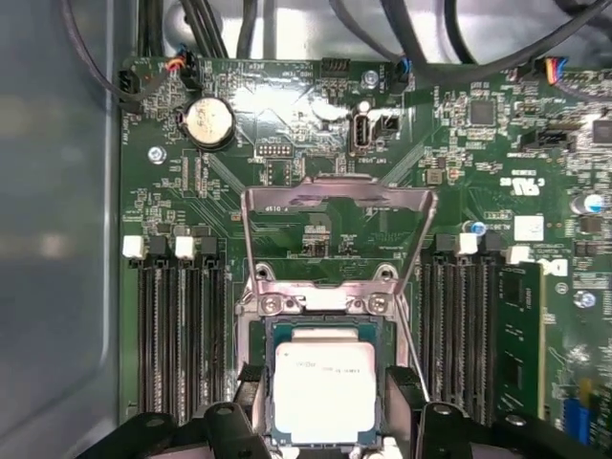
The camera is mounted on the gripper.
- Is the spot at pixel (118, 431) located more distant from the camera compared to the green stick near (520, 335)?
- no
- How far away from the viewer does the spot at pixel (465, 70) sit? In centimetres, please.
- around 16.6 centimetres
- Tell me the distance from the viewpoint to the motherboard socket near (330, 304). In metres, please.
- around 0.165 metres
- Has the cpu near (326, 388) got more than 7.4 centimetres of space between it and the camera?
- yes
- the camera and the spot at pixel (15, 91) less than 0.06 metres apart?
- no
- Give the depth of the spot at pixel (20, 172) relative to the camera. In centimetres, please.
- around 10.9 centimetres
